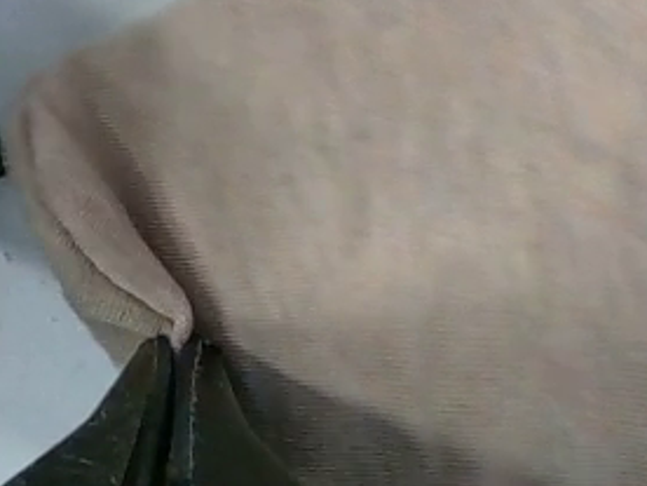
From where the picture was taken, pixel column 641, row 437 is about 4.4 in away.
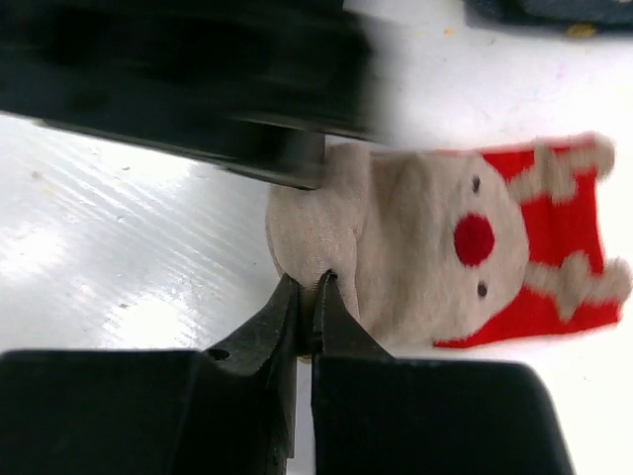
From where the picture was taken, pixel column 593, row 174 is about 6.4 in away.
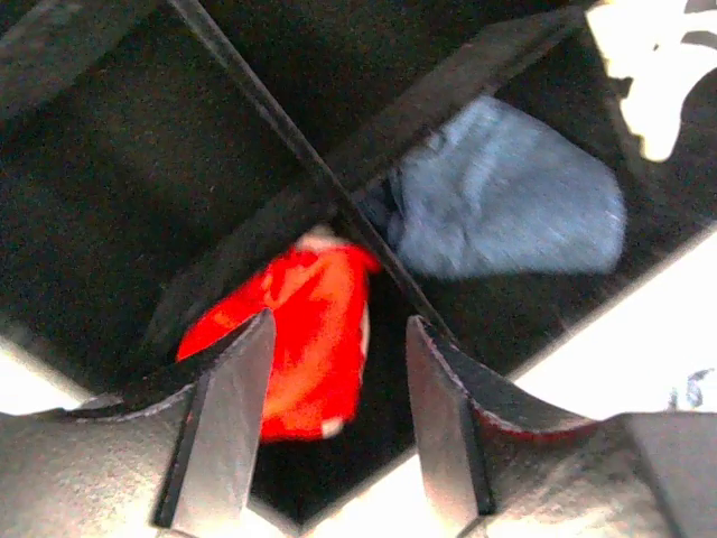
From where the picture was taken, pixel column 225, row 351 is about 4.2 in away.
